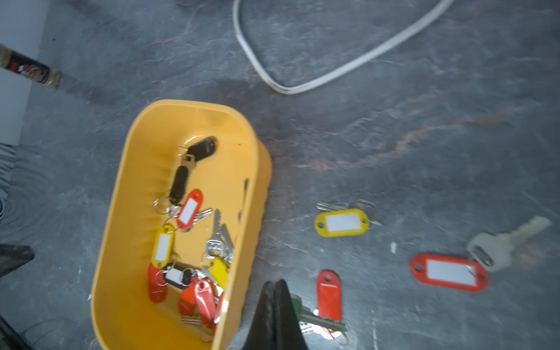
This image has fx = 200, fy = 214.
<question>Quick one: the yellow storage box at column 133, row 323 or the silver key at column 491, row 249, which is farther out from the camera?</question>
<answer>The yellow storage box is further.</answer>
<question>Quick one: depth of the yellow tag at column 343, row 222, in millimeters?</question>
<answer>Around 185 mm.</answer>
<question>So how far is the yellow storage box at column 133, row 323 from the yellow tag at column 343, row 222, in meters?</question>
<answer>~0.252 m</answer>
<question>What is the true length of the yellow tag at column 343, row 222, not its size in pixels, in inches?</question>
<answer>Maybe 2.0 in.</answer>
